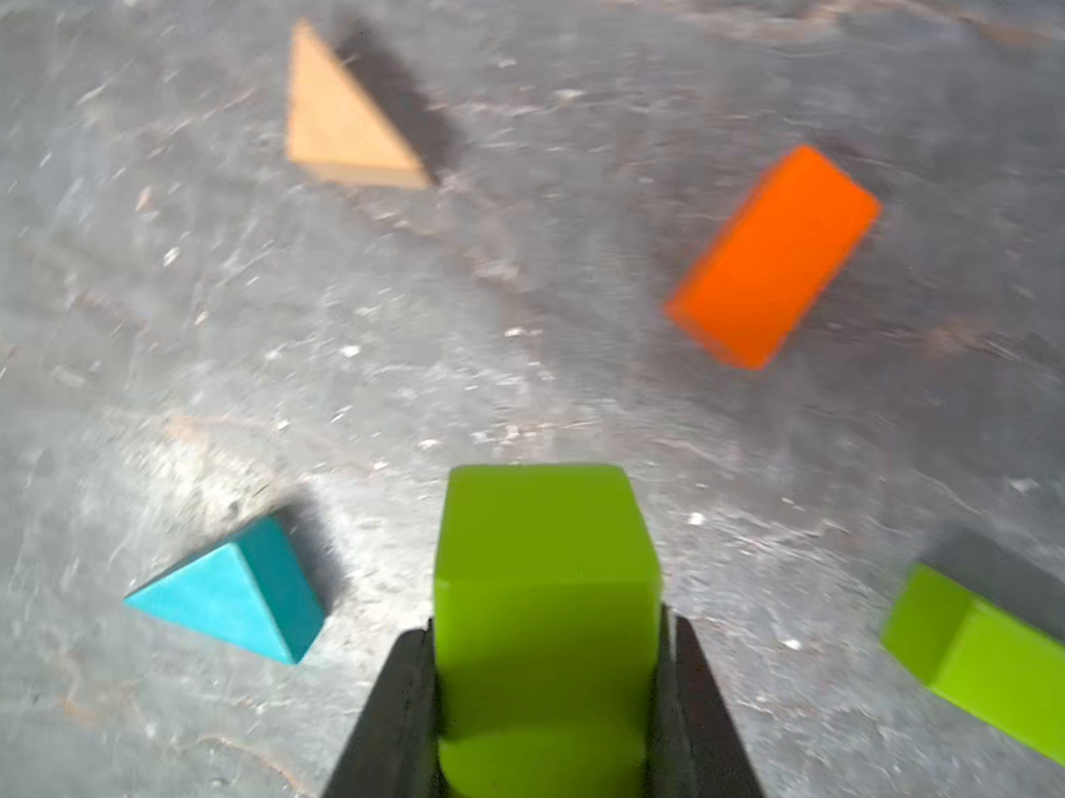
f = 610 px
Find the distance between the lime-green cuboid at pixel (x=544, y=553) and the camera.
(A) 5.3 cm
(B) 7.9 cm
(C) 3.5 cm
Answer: (B) 7.9 cm
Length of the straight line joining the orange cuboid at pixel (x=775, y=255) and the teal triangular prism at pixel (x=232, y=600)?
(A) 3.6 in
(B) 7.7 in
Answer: (B) 7.7 in
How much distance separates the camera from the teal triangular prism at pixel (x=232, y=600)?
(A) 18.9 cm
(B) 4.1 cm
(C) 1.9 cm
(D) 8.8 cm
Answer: (A) 18.9 cm
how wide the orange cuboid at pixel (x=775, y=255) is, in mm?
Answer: 36 mm
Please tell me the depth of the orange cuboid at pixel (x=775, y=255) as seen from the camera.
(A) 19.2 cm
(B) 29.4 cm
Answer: (A) 19.2 cm
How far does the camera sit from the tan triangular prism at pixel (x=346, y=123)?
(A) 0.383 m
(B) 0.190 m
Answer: (B) 0.190 m
